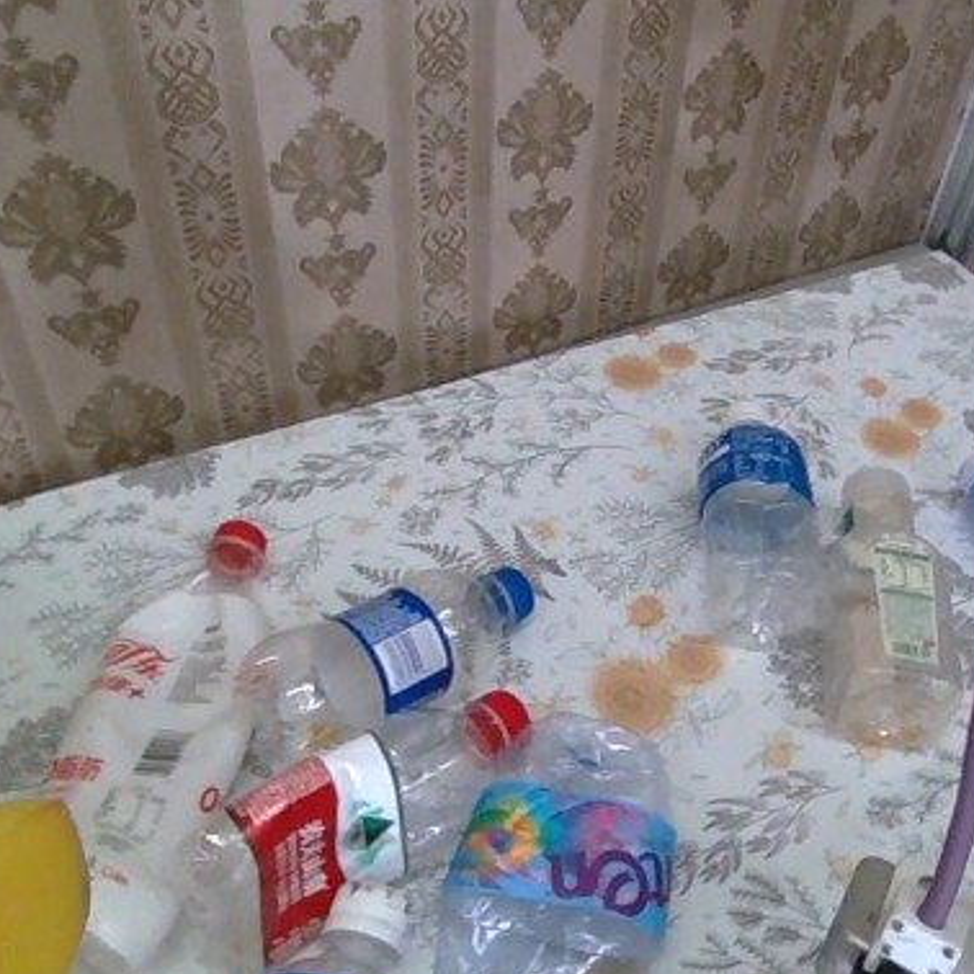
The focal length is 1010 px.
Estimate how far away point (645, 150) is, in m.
0.68
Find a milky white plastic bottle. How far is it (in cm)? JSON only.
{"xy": [155, 740], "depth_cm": 45.0}
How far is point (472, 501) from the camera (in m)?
0.61
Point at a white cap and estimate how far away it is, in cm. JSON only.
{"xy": [367, 908], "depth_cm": 38.6}
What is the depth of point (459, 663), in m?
0.48
